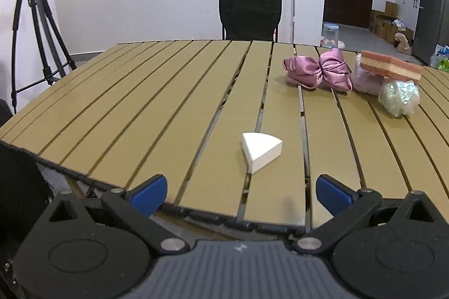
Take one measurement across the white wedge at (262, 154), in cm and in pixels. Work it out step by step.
True size ~ 3.8 cm
Endpoints: (262, 133), (262, 168)
Size in the image = 168 - 133 = 35 px
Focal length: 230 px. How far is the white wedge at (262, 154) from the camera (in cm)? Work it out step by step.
Depth = focal length * true size / size in the image = 230 * 3.8 / 35 = 25.0 cm
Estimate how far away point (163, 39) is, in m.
1.90
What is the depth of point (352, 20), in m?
3.49
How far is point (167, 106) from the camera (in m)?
0.34
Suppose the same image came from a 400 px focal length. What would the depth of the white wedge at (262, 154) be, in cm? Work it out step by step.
Depth = focal length * true size / size in the image = 400 * 3.8 / 35 = 43.4 cm
